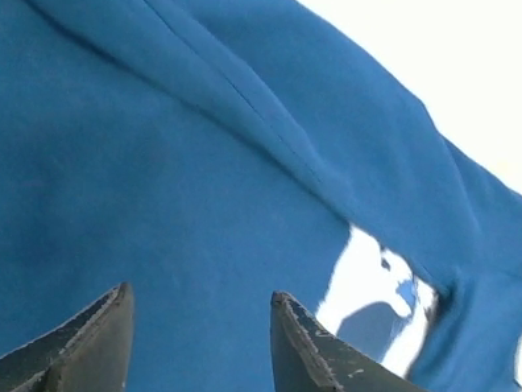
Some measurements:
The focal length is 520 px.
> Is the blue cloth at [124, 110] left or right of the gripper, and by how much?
Around 3.7 cm left.
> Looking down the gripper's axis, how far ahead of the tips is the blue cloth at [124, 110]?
About 10.1 cm.
